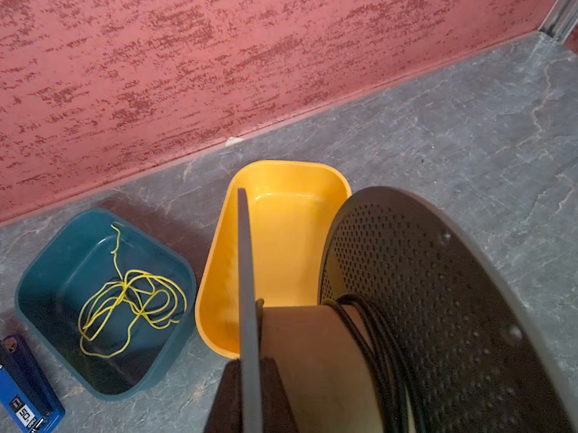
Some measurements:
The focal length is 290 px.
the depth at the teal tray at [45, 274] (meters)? around 0.385 m
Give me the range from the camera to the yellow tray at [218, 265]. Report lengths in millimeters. around 373 mm
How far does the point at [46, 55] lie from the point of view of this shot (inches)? around 13.1 in
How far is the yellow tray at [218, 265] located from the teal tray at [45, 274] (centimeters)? around 26.2 cm
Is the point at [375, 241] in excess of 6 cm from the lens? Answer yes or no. yes
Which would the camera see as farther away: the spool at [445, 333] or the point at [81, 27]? the point at [81, 27]
